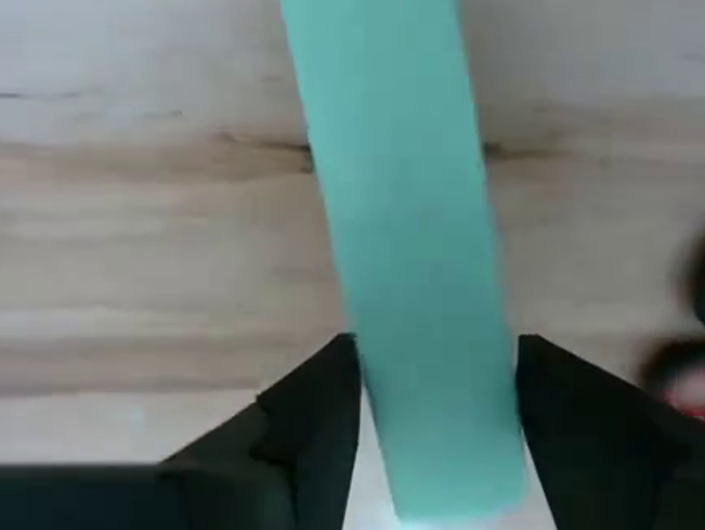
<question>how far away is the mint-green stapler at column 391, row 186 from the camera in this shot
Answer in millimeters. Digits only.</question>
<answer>93</answer>
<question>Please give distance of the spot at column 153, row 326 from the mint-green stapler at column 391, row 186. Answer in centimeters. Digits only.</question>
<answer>10.5</answer>
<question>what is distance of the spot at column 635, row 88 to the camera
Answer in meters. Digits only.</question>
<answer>0.135</answer>
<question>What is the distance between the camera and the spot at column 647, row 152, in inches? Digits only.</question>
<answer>5.6</answer>
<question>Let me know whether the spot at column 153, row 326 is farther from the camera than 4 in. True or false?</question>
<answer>True</answer>
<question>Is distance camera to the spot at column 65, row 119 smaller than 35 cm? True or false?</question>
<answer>True</answer>
